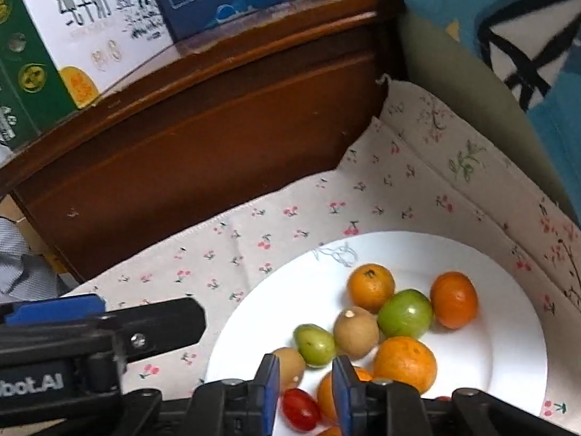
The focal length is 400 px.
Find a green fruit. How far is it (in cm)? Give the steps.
Position in the image: (408, 312)
Opposite edges: (386, 336), (426, 296)
Size in pixels = √((426 - 386)² + (336 - 296)²) = 57 px
Real size ≈ 3.2 cm
Depth = focal length × real size / size in pixels = 400 × 3.2 / 57 = 22.5 cm
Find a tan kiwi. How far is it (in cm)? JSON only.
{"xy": [355, 329], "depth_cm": 22.2}
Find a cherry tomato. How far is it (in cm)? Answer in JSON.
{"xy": [302, 413], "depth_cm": 20.3}
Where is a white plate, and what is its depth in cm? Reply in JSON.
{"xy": [497, 353], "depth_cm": 19.9}
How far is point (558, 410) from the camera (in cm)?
16.7
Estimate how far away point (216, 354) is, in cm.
25.9
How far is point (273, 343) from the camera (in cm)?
26.2
